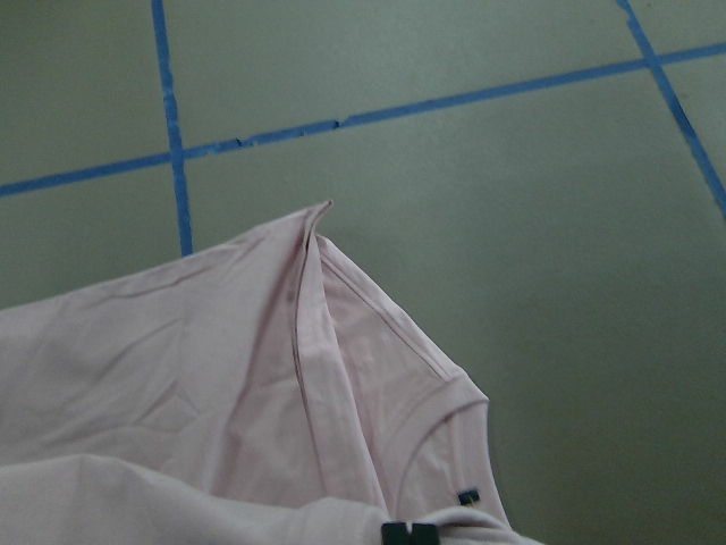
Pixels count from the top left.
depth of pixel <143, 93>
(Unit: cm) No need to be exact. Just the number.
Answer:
43
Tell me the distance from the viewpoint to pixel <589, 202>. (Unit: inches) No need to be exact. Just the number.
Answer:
15
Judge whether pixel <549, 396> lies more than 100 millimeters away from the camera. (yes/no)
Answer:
yes
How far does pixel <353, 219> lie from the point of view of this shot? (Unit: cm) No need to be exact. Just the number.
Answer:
38
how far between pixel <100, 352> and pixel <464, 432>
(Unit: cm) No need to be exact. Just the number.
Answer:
24
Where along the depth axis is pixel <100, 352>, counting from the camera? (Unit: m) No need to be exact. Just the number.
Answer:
0.35
